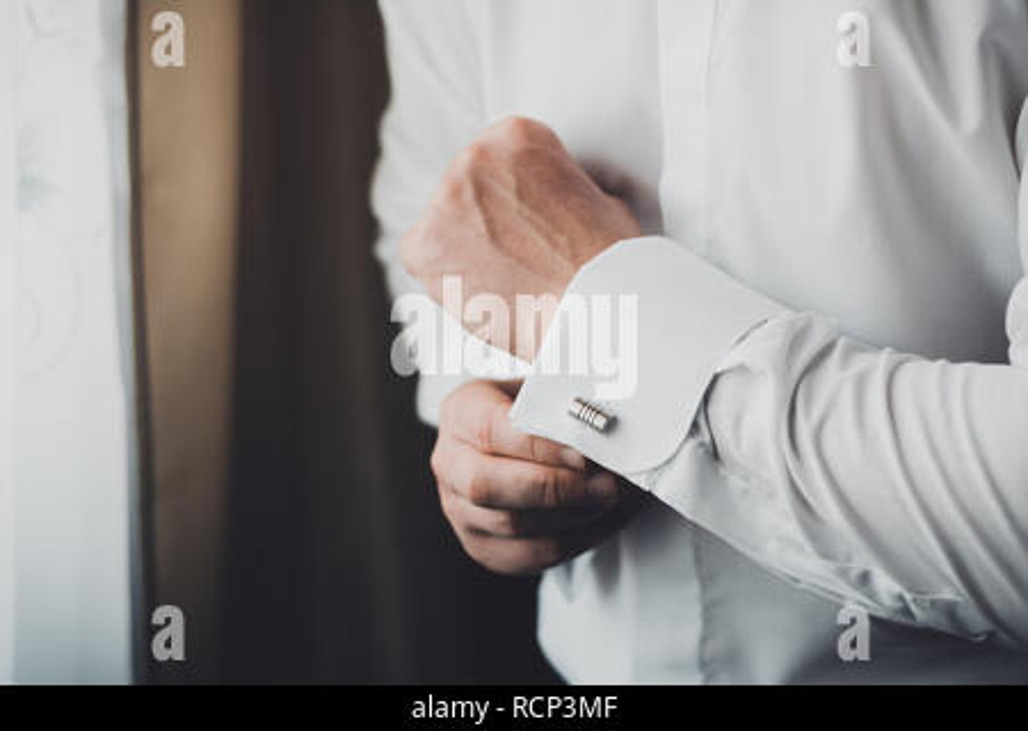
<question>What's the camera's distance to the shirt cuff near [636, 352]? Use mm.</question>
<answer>about 392 millimeters</answer>
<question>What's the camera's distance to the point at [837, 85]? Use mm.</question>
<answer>about 425 millimeters</answer>
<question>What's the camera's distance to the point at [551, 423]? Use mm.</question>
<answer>about 403 millimeters</answer>
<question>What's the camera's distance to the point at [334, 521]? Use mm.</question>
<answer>about 508 millimeters</answer>
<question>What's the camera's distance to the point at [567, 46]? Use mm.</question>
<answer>about 490 millimeters</answer>
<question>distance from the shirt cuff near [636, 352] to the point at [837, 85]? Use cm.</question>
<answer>about 14.7 centimeters</answer>
